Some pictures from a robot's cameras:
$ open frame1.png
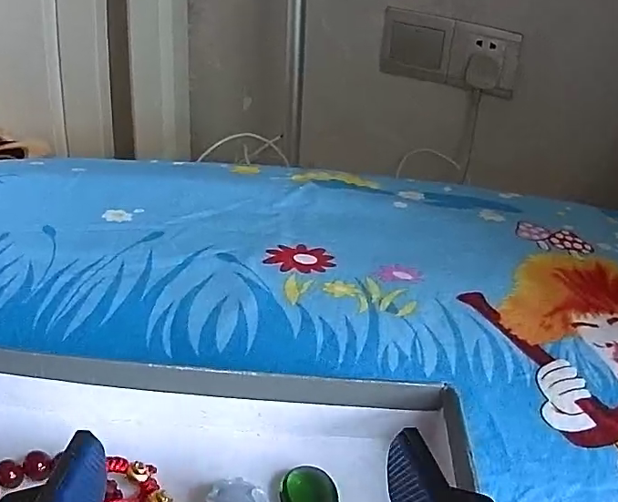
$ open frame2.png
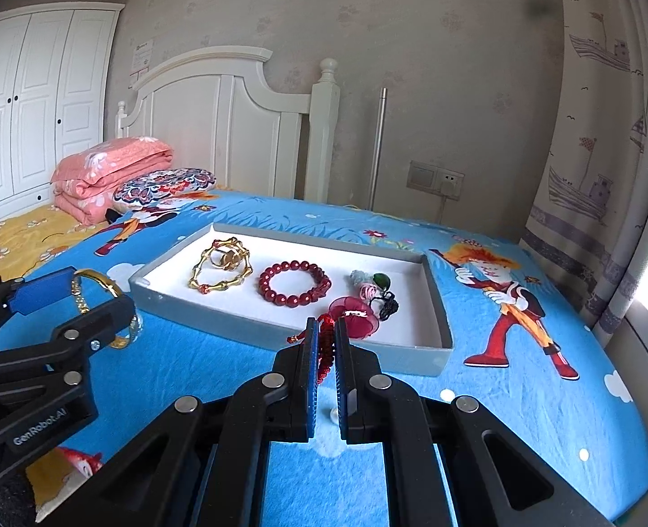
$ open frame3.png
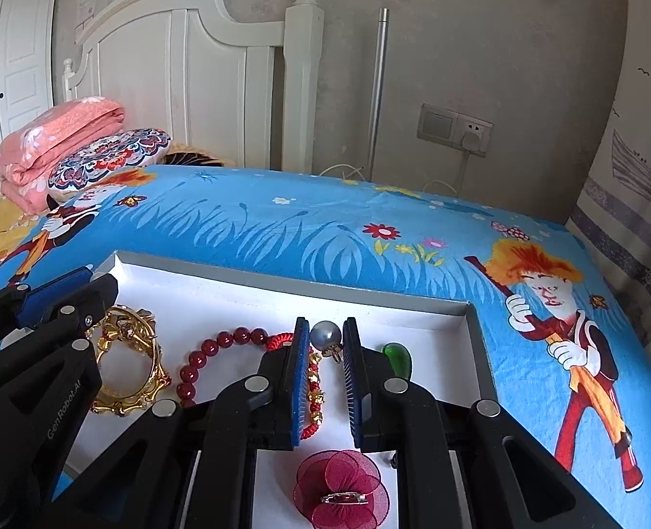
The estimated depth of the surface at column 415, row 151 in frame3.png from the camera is 68 cm.
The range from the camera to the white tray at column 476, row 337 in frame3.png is 18 cm.
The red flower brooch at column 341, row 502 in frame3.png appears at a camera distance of 10 cm.
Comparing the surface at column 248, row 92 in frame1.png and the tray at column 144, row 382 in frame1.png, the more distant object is the surface at column 248, row 92 in frame1.png.
